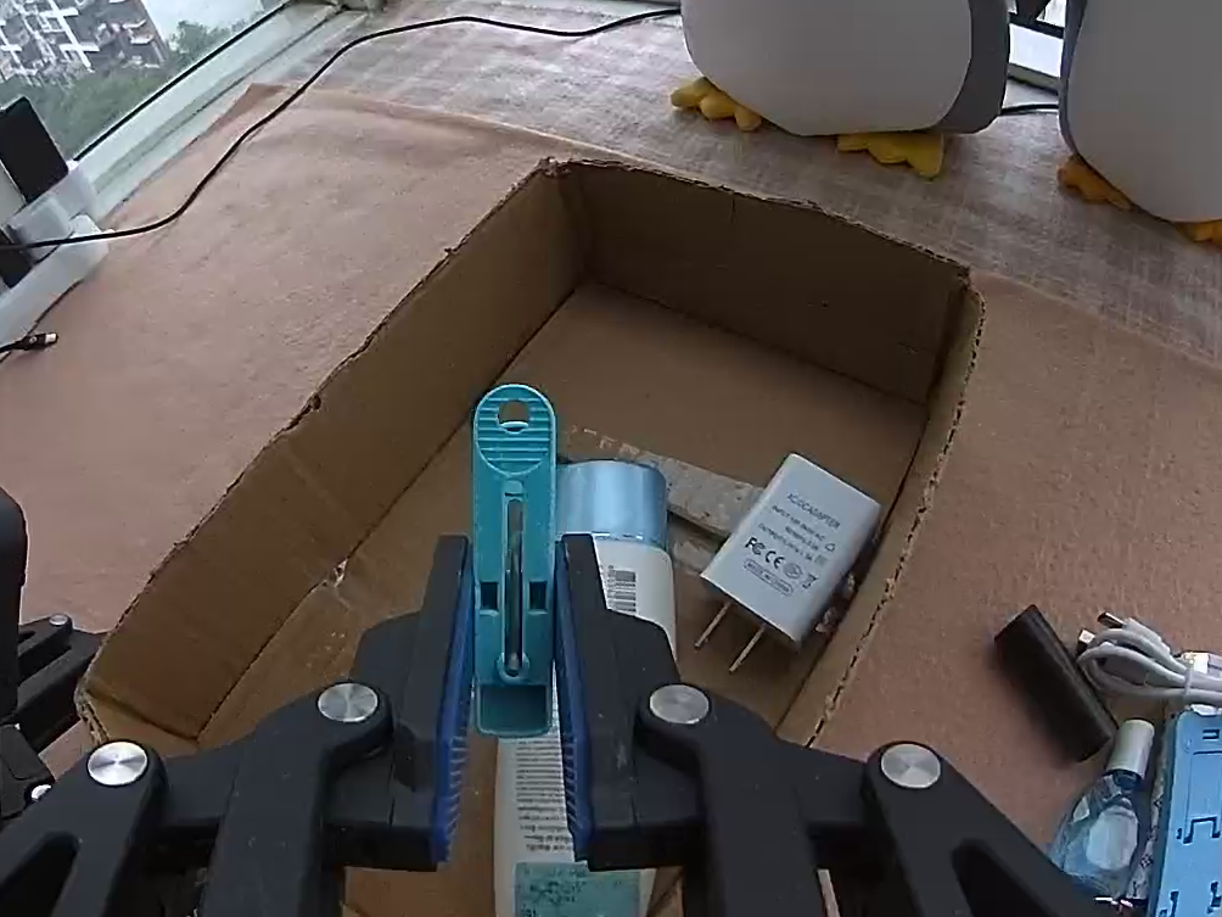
Q: To move the view from the teal clip at (x=513, y=469) over to the black cylinder at (x=1048, y=682), should the camera pan left or right?
A: right
Q: Which edge should a side-to-side scan start from, left or right, if the teal clip at (x=513, y=469) is meant to come after the charger at (x=790, y=541)?
A: right
Q: If I tell someone standing where the camera is to look left of the black cylinder at (x=1048, y=682) to find the charger at (x=790, y=541), is that correct advice?
A: yes
Q: Sweeping upward from the bottom border of the picture, would the black cylinder at (x=1048, y=682) be reached after the charger at (x=790, y=541)?
A: no
